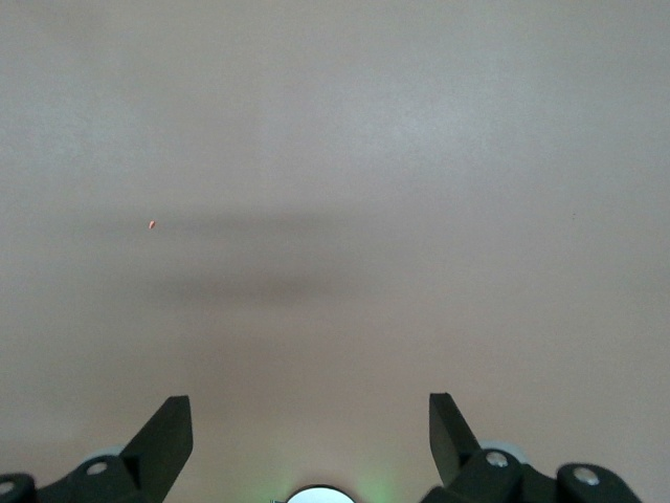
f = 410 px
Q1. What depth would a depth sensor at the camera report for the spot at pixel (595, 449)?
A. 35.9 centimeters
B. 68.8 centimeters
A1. B

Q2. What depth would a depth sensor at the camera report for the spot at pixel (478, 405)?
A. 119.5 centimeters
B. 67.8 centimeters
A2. B

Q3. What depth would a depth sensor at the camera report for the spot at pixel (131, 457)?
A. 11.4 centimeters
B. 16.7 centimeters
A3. A

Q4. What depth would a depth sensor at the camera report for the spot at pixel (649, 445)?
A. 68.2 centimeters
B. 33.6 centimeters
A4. A

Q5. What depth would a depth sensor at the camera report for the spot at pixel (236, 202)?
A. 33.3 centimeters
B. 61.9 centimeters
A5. B

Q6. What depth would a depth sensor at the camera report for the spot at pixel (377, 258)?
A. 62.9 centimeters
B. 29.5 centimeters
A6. A

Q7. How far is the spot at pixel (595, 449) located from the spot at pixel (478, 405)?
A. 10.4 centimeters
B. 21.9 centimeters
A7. B

